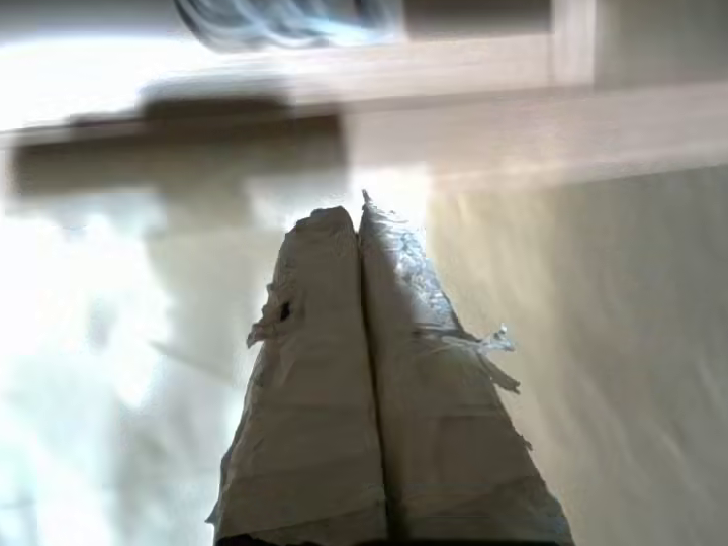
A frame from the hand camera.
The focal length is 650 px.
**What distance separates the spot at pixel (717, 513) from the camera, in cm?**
35.7 cm

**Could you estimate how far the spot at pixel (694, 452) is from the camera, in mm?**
366 mm

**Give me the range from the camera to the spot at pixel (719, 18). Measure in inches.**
12.0 in

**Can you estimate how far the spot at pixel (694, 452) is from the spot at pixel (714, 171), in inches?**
6.0 in

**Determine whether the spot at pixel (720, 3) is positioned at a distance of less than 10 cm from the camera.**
no

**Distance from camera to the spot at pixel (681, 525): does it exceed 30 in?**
no

